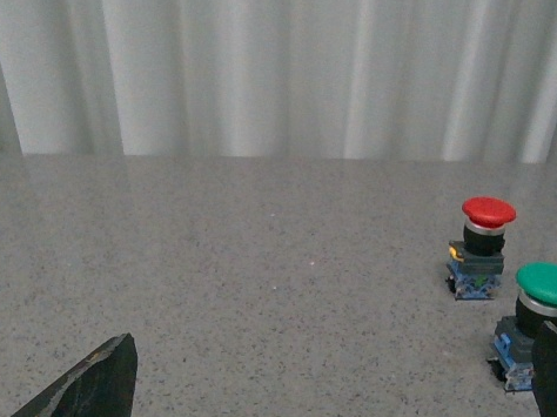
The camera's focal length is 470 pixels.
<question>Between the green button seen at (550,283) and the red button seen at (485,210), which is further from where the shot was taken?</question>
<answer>the red button</answer>
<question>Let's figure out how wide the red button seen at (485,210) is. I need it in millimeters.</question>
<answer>36mm</answer>
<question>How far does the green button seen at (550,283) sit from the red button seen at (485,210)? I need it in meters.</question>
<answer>0.089m</answer>
